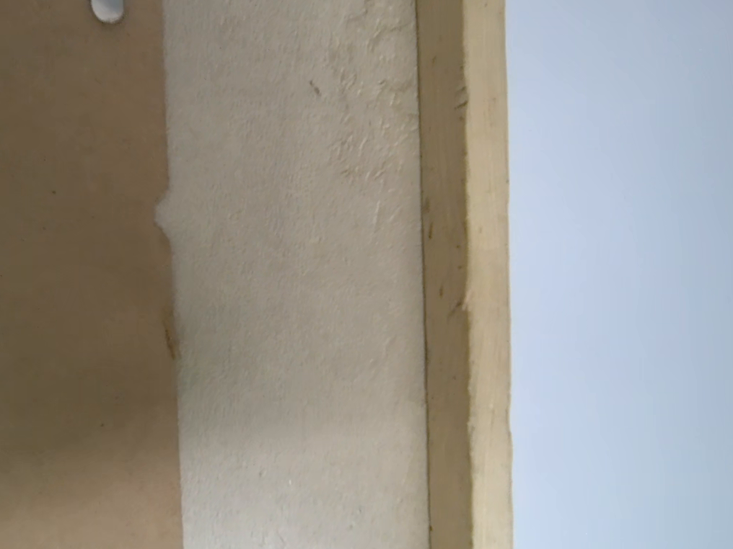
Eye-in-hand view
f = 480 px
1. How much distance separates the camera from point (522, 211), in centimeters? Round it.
18 centimeters
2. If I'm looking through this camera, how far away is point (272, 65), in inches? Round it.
5 inches
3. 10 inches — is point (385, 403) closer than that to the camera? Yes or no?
yes
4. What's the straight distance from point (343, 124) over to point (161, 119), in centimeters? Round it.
5 centimeters
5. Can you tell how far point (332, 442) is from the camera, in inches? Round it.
6 inches
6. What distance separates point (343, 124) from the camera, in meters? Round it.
0.15 meters
